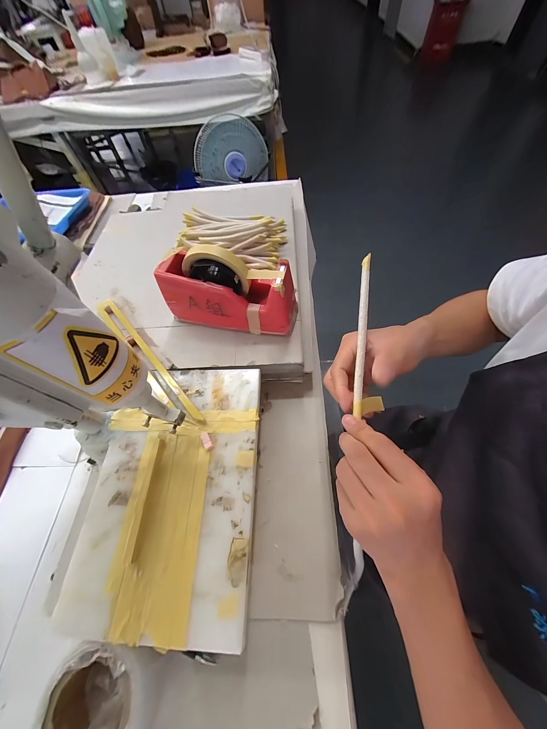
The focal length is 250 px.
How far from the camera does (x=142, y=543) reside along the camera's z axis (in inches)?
10.88

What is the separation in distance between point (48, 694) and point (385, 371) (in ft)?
1.445

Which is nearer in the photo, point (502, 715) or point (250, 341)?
point (502, 715)

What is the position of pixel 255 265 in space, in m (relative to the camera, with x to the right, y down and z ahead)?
(-0.033, -0.178, 0.452)

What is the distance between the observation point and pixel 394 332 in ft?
0.945

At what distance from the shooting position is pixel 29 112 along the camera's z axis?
1.201 meters

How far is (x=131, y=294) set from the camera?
47.2 centimetres

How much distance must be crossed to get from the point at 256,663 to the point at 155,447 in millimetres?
258

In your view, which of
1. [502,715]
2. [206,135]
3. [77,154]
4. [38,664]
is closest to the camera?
[502,715]

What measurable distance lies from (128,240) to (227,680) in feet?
2.386

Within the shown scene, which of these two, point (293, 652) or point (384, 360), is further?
point (293, 652)

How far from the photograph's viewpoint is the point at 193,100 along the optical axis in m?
1.252

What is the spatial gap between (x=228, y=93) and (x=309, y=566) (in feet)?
6.043

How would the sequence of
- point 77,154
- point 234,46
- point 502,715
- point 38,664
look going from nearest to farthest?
point 502,715 → point 38,664 → point 77,154 → point 234,46

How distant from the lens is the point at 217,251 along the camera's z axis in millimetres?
322

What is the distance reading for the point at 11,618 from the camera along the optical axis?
1.015ft

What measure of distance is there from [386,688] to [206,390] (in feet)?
2.499

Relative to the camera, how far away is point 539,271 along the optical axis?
0.923 ft

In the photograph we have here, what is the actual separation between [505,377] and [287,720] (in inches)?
16.08

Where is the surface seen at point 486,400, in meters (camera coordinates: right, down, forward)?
(0.241, 0.041, 0.284)

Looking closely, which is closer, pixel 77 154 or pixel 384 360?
pixel 384 360

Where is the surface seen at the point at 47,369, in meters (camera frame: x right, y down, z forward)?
(-0.136, 0.003, 0.151)

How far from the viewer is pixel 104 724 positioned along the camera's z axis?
25.0 cm
